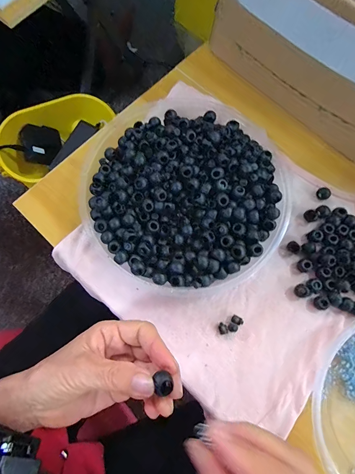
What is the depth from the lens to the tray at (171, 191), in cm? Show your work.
Opposite edges: (81, 191), (288, 191)
Real span parallel to the image plane: about 24.3 cm
Apparent span = 288 - 81 = 207 px
Focal length: about 280 px
Distance from the camera = focal length * real span / apparent span = 280 * 24.3 / 207 = 32.9 cm
